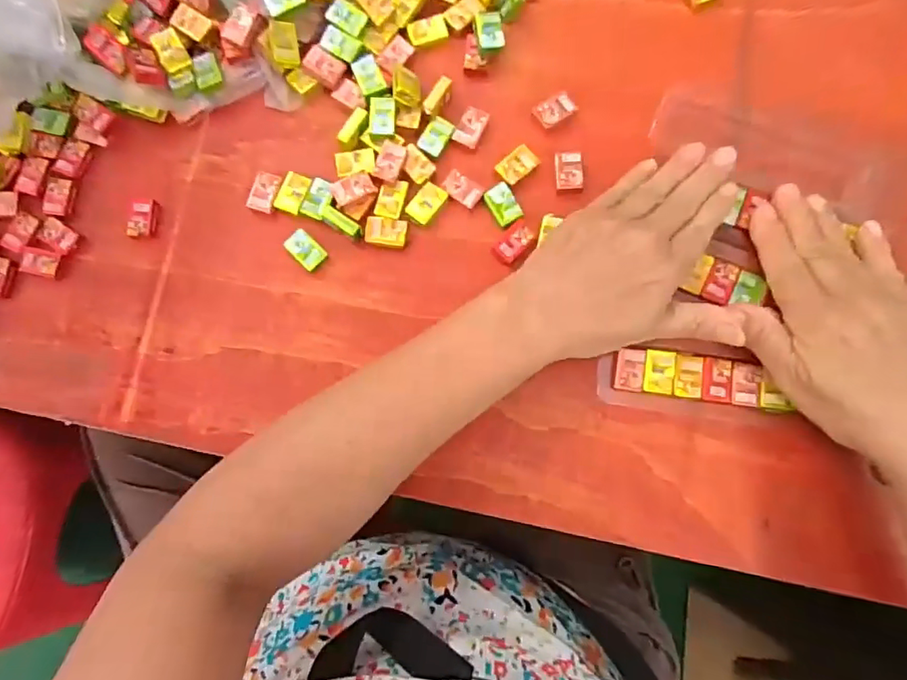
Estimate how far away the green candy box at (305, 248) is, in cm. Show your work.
Endpoints: (289, 235), (321, 266)
Real size ~ 2.8 cm
Size in the image = sqrt((321 - 289)**2 + (266 - 235)**2) = 45 px
Focal length ~ 540 px
Depth = focal length * real size / size in the image = 540 * 2.8 / 45 = 33.6 cm
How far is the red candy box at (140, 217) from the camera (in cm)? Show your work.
Endpoints: (142, 201), (142, 238)
Real size ~ 2.5 cm
Size in the image = 238 - 201 = 37 px
Depth = focal length * real size / size in the image = 540 * 2.5 / 37 = 36.5 cm
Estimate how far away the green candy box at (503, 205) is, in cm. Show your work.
Endpoints: (492, 187), (515, 223)
Real size ~ 2.7 cm
Size in the image = sqrt((515 - 492)**2 + (223 - 187)**2) = 43 px
Depth = focal length * real size / size in the image = 540 * 2.7 / 43 = 33.9 cm
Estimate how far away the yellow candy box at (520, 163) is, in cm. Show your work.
Endpoints: (501, 179), (533, 152)
Real size ~ 2.7 cm
Size in the image = sqrt((533 - 501)**2 + (179 - 152)**2) = 42 px
Depth = focal length * real size / size in the image = 540 * 2.7 / 42 = 34.7 cm
